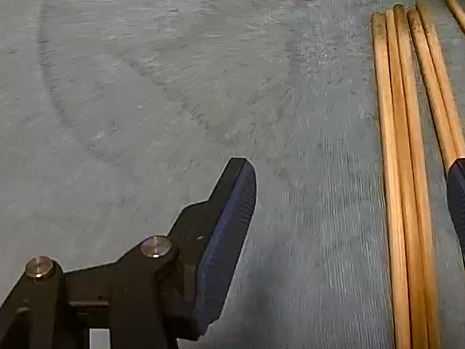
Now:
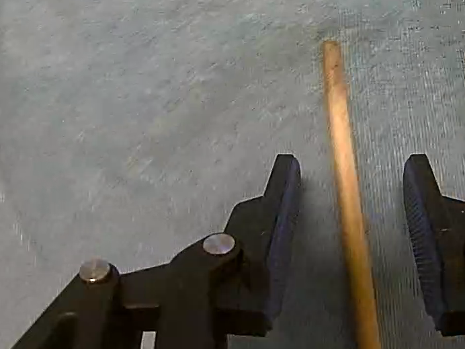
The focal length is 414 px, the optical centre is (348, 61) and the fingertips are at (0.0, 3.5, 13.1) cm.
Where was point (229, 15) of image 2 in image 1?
out of view
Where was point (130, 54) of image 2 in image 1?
out of view
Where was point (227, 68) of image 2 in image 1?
[214, 4]
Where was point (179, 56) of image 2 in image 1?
out of view
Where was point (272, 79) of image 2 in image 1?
[243, 13]
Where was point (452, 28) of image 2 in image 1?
out of view
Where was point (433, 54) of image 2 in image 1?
[349, 10]
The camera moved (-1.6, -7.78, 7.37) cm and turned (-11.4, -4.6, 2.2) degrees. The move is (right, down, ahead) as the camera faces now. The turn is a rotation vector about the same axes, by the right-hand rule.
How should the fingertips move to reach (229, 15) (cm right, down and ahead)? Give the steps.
Match in image 1: out of view, so can't triangulate
Depth by eye ≈ 15.9 cm
Right of the camera ≈ -4.7 cm
Down from the camera ≈ -1.9 cm
From the fingertips = (right, down, depth) − fingertips = (-4.7, -1.9, 15.9) − (0.0, 3.5, 13.1) = (-4.7, -5.4, 2.8) cm
Between the fingers? no
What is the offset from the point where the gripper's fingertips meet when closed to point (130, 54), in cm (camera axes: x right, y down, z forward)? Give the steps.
Match in image 1: out of view, so can't triangulate
Depth by eye ≈ 14.8 cm
Right of the camera ≈ -8.6 cm
Down from the camera ≈ -0.3 cm
From the fingertips = (right, down, depth) − fingertips = (-8.6, -0.3, 14.8) − (0.0, 3.5, 13.1) = (-8.6, -3.8, 1.7) cm
Between the fingers? no
